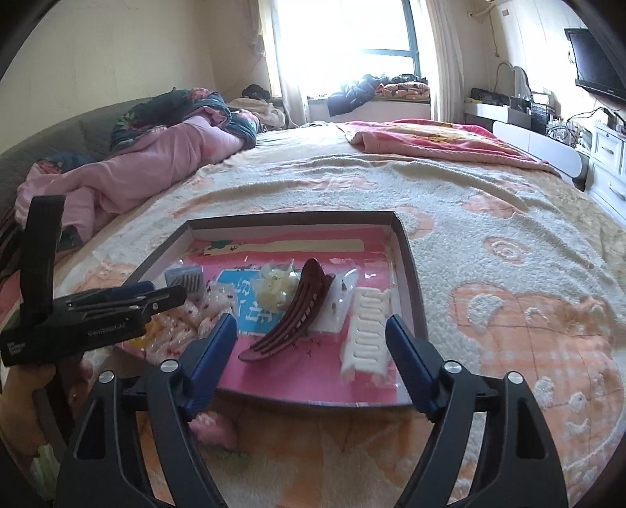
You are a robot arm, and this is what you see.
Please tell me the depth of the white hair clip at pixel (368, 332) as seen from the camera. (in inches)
5.6 inches from the camera.
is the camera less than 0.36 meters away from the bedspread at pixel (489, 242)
yes
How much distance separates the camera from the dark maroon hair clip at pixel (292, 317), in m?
About 0.187 meters from the camera.
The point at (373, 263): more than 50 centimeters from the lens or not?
no
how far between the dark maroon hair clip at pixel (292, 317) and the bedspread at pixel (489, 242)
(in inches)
It's about 10.5 inches.
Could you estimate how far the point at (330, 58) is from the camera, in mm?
The depth is 2267 millimeters.
